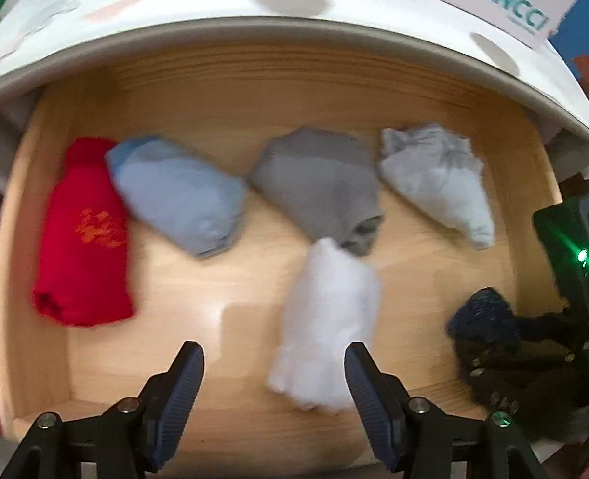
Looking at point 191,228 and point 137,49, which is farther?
point 191,228

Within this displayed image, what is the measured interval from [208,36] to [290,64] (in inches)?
6.85

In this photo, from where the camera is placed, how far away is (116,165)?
0.168 meters

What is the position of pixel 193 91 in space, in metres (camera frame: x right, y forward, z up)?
(-0.089, 0.236, 0.137)

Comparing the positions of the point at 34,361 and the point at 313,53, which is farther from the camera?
the point at 313,53

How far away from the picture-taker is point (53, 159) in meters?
0.154

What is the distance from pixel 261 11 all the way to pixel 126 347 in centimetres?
21.3

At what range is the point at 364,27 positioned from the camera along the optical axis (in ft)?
0.299

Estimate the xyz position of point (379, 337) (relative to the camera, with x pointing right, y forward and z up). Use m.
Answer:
(0.064, 0.206, -0.072)

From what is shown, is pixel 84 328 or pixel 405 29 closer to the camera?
pixel 405 29

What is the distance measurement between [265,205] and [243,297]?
0.227 feet

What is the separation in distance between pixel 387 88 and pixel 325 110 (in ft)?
0.264

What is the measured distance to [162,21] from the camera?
0.261ft

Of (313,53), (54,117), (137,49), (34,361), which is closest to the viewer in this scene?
(137,49)

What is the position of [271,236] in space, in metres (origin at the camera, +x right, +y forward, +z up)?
(-0.016, 0.212, 0.002)

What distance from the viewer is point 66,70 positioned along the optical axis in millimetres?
80

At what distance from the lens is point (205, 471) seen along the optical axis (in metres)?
0.097

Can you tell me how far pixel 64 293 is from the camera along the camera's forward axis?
5.20 inches

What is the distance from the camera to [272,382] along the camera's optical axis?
0.513ft

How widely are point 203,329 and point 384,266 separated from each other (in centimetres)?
14.2

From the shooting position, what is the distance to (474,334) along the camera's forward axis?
0.170 m

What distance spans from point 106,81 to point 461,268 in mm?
366

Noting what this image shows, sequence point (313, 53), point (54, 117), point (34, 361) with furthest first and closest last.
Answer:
point (313, 53) → point (54, 117) → point (34, 361)
